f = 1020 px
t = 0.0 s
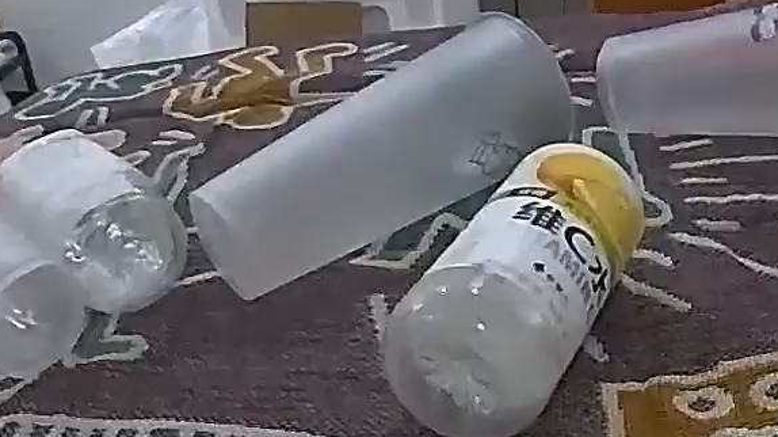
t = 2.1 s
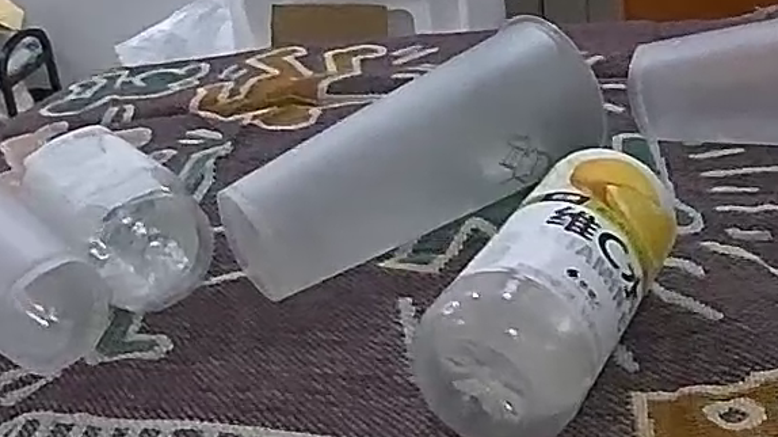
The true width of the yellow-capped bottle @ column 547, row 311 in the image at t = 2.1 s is 5.7 cm.
